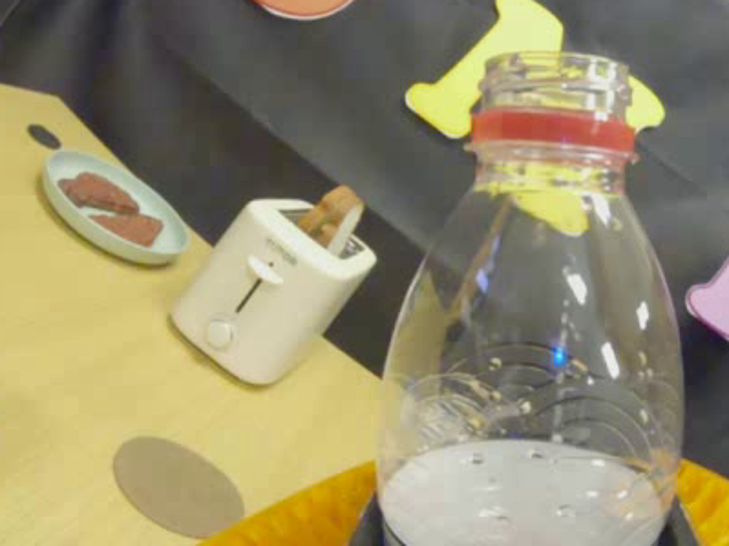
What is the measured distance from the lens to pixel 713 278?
853 millimetres

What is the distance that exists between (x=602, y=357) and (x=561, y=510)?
0.032 meters

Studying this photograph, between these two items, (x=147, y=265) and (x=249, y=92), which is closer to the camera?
(x=147, y=265)

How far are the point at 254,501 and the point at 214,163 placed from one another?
631 millimetres

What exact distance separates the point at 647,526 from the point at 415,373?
0.056 meters

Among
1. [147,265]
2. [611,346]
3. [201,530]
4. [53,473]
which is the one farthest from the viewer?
[147,265]

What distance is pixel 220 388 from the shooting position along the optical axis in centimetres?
51.0

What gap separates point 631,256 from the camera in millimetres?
98

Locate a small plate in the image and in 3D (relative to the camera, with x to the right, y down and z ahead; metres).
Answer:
(114, 207), at (-0.293, -0.079, 0.646)

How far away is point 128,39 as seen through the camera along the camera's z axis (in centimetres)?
87.9

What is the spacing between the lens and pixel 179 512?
0.342 meters

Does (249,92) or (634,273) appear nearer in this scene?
(634,273)

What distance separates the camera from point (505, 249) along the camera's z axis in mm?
99

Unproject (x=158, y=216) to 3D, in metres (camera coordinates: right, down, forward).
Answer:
(-0.255, -0.073, 0.699)

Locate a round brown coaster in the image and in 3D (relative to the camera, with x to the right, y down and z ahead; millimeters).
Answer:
[178, 486], at (-131, 160, 363)

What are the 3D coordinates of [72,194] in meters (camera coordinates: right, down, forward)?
(-0.326, -0.088, 0.597)

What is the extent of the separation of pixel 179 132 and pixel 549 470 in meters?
0.902

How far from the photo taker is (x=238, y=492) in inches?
15.54

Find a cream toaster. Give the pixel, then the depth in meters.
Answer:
(265, 287), 0.505 meters

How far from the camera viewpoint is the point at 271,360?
0.526 meters

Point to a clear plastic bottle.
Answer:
(530, 375)
